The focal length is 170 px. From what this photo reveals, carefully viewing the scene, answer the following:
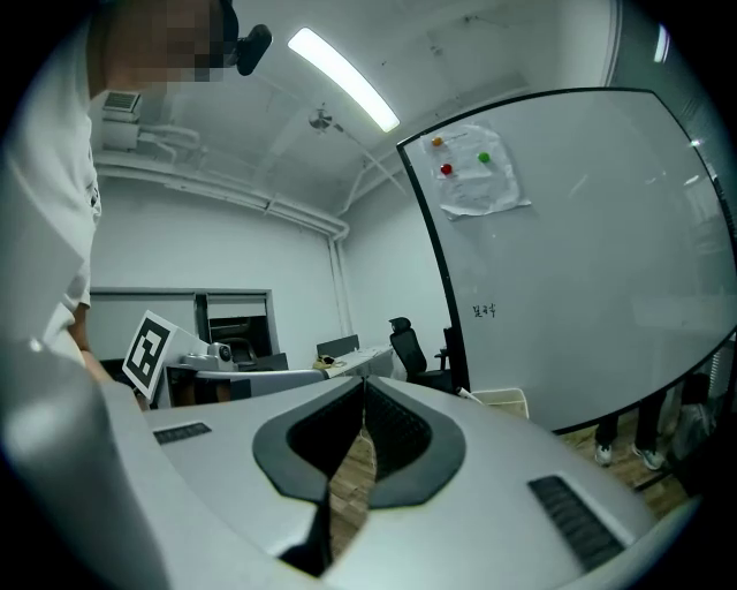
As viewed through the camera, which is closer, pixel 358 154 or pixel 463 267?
pixel 463 267

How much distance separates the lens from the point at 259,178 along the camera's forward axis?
208.0cm

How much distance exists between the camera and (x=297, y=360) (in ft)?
6.80

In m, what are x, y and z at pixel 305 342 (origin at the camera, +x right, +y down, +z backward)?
(-0.854, 0.670, -2.242)

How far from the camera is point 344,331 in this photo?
9.236ft

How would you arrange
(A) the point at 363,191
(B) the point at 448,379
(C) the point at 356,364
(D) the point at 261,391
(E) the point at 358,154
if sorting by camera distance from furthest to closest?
(A) the point at 363,191, (E) the point at 358,154, (C) the point at 356,364, (B) the point at 448,379, (D) the point at 261,391

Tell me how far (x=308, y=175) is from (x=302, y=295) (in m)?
1.95

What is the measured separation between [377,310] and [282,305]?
1.41 meters

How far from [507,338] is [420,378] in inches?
58.96

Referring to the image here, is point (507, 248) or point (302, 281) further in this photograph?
point (302, 281)

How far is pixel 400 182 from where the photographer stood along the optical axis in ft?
8.38

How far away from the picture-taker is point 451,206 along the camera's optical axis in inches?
15.08

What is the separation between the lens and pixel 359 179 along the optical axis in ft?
8.12

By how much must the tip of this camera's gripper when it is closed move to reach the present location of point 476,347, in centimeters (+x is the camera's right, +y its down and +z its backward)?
(25.5, 7.1, -24.9)

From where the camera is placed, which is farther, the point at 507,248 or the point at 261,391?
the point at 507,248

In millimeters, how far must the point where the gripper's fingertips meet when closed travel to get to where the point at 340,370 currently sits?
1847

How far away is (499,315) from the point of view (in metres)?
0.33

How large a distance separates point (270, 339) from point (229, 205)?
6.038ft

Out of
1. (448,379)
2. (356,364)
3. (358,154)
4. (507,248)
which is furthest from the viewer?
(358,154)

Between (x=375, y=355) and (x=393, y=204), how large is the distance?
7.620 feet

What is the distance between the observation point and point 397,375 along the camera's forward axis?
8.619ft

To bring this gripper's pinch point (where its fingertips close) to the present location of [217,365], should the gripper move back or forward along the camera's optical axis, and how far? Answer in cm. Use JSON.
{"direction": "forward", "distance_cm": 2.5}

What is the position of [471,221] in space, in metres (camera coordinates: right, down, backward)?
(0.243, -0.170, -0.361)

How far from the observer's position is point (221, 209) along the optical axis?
1.69 meters

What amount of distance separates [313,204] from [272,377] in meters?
3.31

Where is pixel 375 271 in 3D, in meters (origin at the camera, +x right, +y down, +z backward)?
(0.118, -0.357, -2.787)

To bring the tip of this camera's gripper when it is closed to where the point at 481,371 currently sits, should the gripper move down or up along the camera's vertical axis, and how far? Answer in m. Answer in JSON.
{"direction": "down", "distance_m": 0.129}
